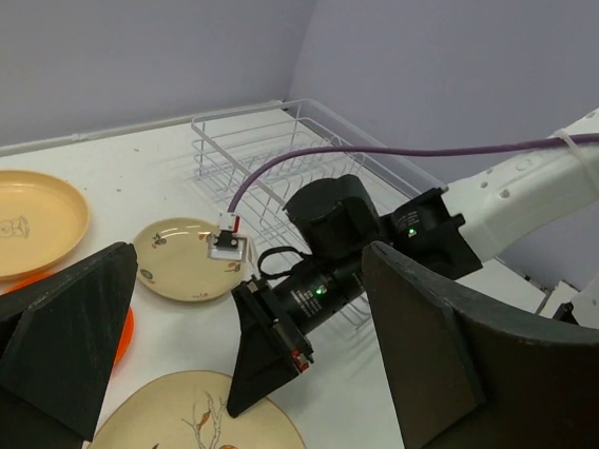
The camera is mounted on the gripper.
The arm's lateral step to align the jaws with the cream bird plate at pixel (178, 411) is 3.0 in left.
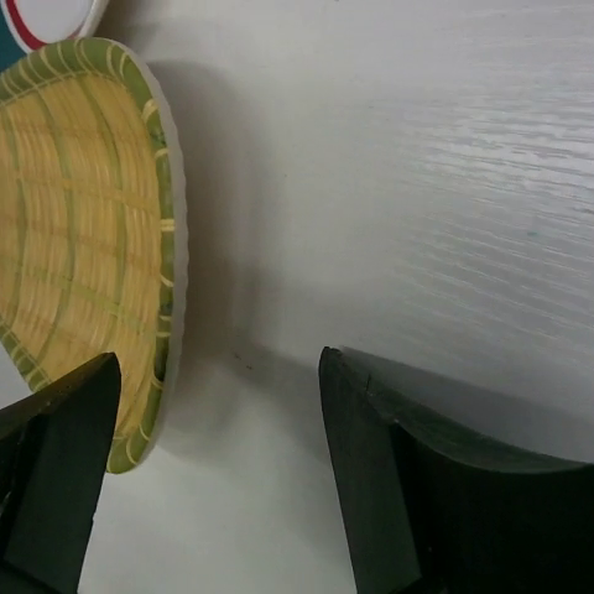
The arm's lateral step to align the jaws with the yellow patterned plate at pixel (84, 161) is 2.6 in left.
